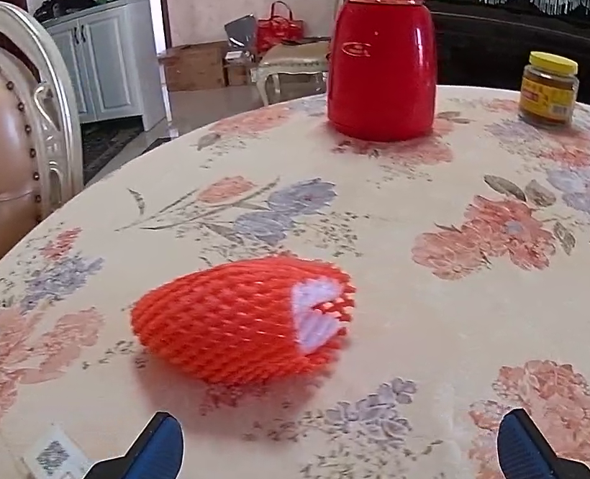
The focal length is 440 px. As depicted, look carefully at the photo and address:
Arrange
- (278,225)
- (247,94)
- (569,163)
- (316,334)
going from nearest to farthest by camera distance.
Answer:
(316,334), (278,225), (569,163), (247,94)

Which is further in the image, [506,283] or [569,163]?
[569,163]

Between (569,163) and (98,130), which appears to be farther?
(98,130)

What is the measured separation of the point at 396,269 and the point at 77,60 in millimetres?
3251

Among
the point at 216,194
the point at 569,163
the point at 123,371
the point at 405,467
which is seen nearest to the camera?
the point at 405,467

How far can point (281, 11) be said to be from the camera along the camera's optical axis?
357.5cm

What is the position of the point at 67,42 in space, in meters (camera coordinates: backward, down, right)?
(-2.673, -1.464, -1.650)

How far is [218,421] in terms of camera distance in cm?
22.1

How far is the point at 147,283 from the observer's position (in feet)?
1.066

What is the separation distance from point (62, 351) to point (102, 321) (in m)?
0.037

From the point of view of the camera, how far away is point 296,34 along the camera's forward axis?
138.03 inches

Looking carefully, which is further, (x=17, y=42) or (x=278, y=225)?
(x=17, y=42)

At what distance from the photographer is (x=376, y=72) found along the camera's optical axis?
0.481 meters

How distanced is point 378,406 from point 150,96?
10.944 ft

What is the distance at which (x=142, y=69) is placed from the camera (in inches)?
115.30

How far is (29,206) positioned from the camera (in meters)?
0.520

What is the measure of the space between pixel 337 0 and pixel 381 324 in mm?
3813

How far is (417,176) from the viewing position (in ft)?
1.450

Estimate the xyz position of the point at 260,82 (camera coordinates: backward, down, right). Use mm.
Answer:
(-2649, -984, -230)

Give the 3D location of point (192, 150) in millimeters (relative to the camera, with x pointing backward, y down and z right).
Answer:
(-536, -112, -128)

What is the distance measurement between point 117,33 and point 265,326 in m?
3.100

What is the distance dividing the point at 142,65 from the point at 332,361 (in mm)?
3208

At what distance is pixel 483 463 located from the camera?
18.5 centimetres
